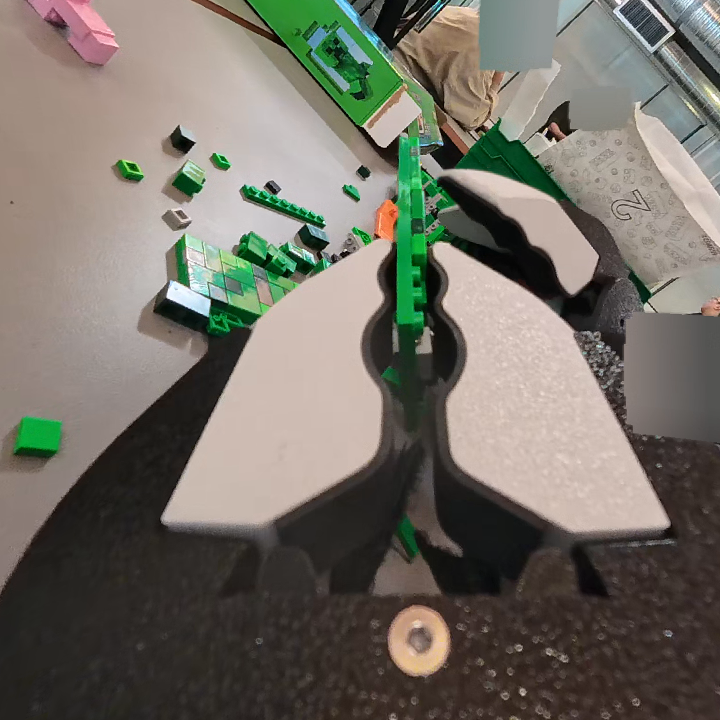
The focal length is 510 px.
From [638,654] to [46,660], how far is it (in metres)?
0.058

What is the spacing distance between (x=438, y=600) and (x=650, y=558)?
27 mm

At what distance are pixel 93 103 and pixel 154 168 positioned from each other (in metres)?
0.038

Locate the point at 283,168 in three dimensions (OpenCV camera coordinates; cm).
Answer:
(-4.9, -13.2, 33.9)

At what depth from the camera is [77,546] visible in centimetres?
6.9

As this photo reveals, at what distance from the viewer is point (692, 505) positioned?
0.066m

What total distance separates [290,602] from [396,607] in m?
0.011

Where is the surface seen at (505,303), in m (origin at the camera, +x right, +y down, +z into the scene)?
(0.030, -0.012, 0.099)

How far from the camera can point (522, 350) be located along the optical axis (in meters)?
0.089

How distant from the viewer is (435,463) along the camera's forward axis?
0.082 meters

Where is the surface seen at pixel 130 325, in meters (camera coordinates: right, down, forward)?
(-0.071, -0.013, 0.171)

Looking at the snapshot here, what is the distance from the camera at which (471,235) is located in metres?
0.222

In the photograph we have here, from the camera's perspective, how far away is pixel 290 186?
33.2 cm

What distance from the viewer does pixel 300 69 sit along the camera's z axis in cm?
54.7

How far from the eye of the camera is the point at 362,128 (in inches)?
23.39

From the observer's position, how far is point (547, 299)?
0.210 meters
